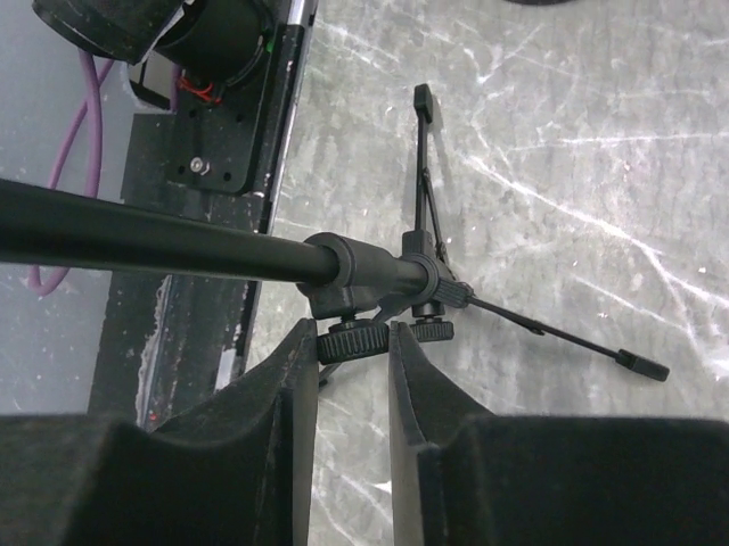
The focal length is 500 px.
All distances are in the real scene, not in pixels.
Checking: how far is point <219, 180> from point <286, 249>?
approx. 24.4 cm
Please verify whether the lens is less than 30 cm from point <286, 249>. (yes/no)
yes
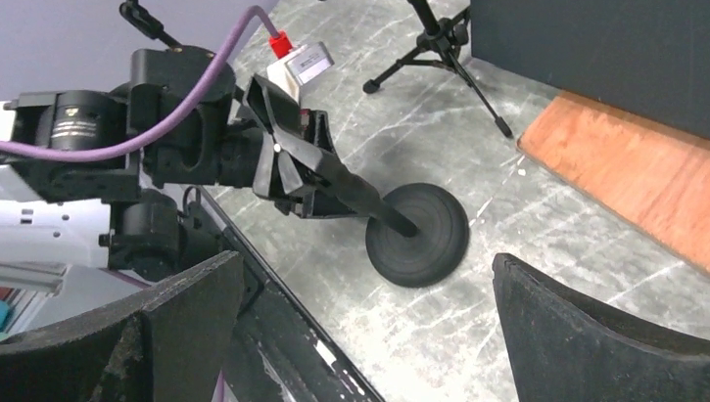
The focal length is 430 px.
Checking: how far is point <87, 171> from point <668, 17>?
approx. 42.5 cm
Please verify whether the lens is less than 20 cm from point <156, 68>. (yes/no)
no
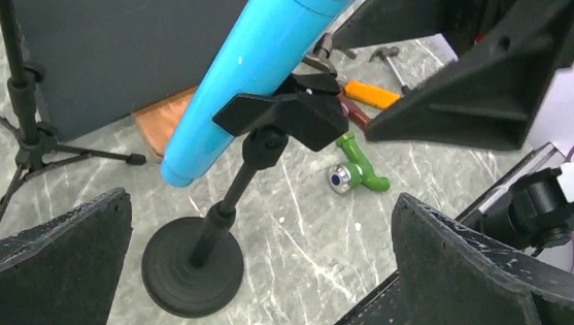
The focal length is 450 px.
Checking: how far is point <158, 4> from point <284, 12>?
approx. 35.8 cm
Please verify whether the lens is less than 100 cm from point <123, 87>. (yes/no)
yes
